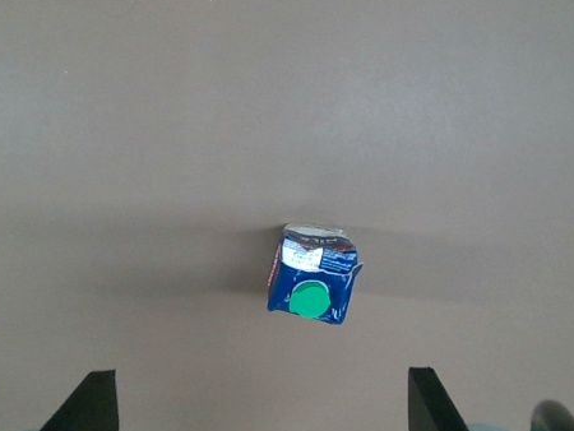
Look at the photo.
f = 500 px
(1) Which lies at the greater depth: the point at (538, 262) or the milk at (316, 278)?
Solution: the point at (538, 262)
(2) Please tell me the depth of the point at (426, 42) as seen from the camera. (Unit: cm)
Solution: 58.1 centimeters
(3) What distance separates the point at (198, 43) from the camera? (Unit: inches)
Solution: 23.6 inches
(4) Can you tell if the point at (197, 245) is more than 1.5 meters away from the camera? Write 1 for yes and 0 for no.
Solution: 0
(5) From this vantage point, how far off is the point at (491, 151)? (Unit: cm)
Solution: 59.2 centimeters
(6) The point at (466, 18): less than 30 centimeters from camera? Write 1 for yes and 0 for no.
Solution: 0
